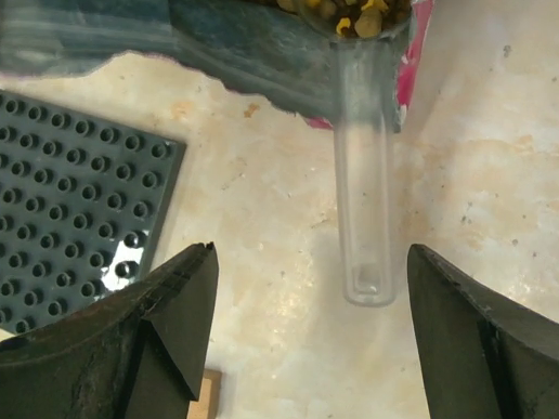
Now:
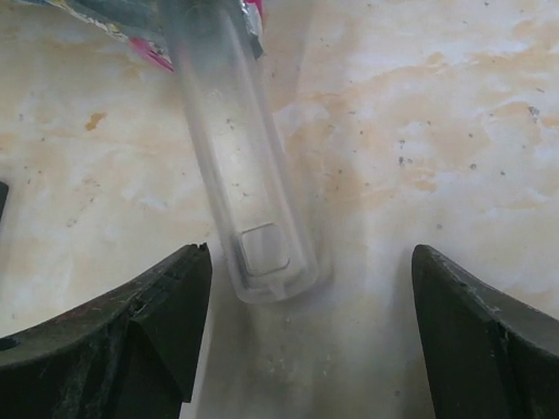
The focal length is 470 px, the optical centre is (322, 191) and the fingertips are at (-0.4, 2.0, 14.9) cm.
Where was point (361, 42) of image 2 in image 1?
[470, 104]
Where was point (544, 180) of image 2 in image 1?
out of view
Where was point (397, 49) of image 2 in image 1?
[497, 120]
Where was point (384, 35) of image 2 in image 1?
[491, 103]
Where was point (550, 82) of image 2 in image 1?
out of view
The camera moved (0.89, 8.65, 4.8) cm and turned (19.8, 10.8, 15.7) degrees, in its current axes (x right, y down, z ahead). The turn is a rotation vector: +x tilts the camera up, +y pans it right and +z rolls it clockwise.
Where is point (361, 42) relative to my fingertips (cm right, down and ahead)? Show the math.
In image 1: (470, 104)
Lens distortion: small
Corrected for the turn = (470, 104) rotated by (-19.8, -10.8, -15.7) degrees = (370, 243)
Disparity in y = 243 - 42 = 201 px
Pixels from centre = 243 - 191 = 52 px
Depth = (focal length * move down - pixels from centre * move ahead) / disparity = (470 * 8.65 - 52 * 4.8) / 201 = (4065.5 - 249.6) / 201 = 3815.9 / 201 = 19.0 cm
Right of the camera = (x - centre x) * depth / focal length = (361 - 322) * 19.0 / 470 = 1.6 cm
Down from the camera = (y - centre y) * depth / focal length = (42 - 191) * 19.0 / 470 = -6.0 cm
From the fingertips = (right, down, depth) - fingertips = (1.6, -6.0, 19.0) - (-0.4, 2.0, 14.9) = (2.0, -8.0, 4.1) cm
Would closing now pinch that exact spot? no
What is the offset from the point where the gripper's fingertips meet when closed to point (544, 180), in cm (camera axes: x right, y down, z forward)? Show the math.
In image 1: out of view, so can't triangulate
Estimated depth ~ 16.1 cm
Right of the camera = (x - centre x) * depth / focal length = (544 - 322) * 16.1 / 470 = 7.6 cm
Down from the camera = (y - centre y) * depth / focal length = (180 - 191) * 16.1 / 470 = -0.4 cm
From the fingertips = (right, down, depth) - fingertips = (7.6, -0.4, 16.1) - (-0.4, 2.0, 14.9) = (8.0, -2.4, 1.2) cm
Would closing now pinch that exact spot? no
